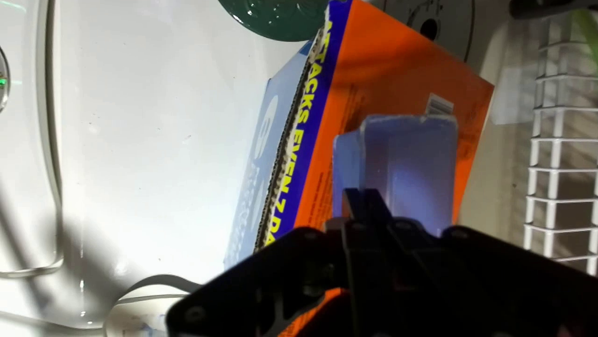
Prompt: Ranking the spot at pixel column 353, row 87 and the spot at pixel column 170, row 48 by distance from the camera, which comes out farther?
[A] the spot at pixel column 353, row 87
[B] the spot at pixel column 170, row 48
Response: B

Prompt: Quick one: depth of the spot at pixel column 143, row 41?
[A] 0.465 meters
[B] 0.314 meters
Response: A

Prompt: From this vantage point, how far off is the spot at pixel column 32, row 195?
[A] 0.856 meters
[B] 0.269 meters
[C] 1.526 meters
[D] 0.480 meters
Response: D

Prompt: So how far is the spot at pixel column 313, row 20 from the spot at pixel column 353, row 87?
[A] 0.189 meters
[B] 0.061 meters
[C] 0.107 meters
[D] 0.332 meters
Response: D

Prompt: How far off is the spot at pixel column 201, row 278 from whoever took this picture?
[A] 2.305 meters
[B] 1.086 meters
[C] 0.512 meters
Response: C

Prompt: Need depth of the spot at pixel column 194, row 109 from the camera.
[A] 0.228 meters
[B] 0.107 meters
[C] 0.050 meters
[D] 0.490 meters
Response: D

